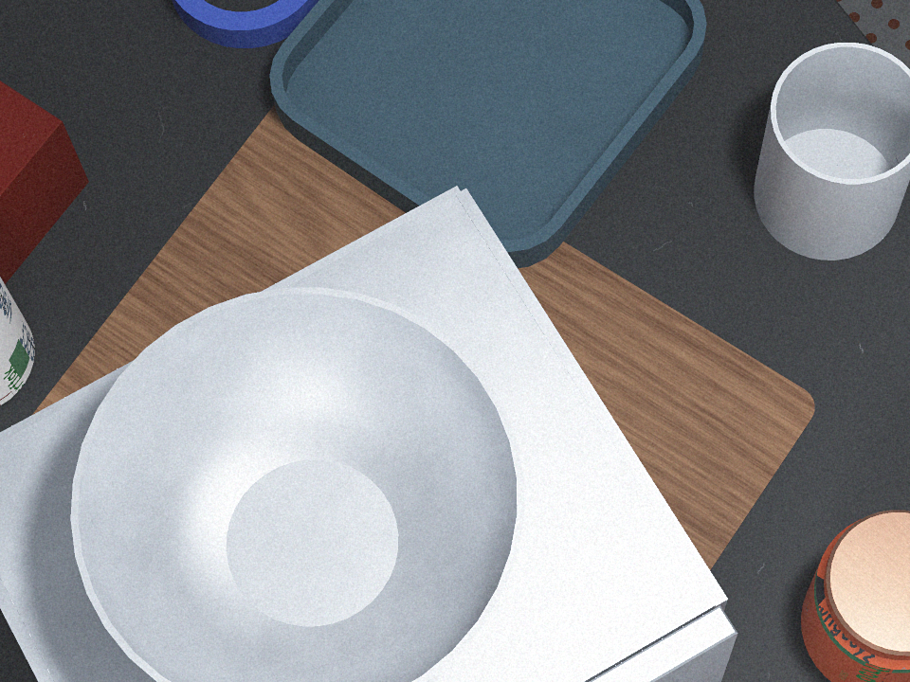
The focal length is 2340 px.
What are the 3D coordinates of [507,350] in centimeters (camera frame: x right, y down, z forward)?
(2.3, 0.4, 104.6)

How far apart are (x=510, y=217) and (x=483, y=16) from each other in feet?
0.46

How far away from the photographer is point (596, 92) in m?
1.46

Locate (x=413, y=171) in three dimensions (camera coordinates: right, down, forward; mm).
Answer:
(-25, -104, 1448)

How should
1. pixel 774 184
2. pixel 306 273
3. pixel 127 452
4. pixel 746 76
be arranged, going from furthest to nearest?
pixel 746 76 > pixel 774 184 > pixel 306 273 > pixel 127 452

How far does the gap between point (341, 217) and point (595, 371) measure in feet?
0.61

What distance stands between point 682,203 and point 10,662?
487 mm

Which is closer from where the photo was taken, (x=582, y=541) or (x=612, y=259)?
(x=582, y=541)

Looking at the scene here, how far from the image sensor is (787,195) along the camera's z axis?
1.36 m

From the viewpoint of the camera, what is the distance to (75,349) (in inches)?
55.84

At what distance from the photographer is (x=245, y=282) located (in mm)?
1429

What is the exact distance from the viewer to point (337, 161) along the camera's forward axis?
1444 mm

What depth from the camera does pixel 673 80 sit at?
1.44 metres

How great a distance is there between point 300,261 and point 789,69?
12.52 inches

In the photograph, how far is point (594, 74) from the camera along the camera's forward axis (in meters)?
1.47

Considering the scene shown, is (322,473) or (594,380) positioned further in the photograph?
(594,380)

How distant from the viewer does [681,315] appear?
1412mm
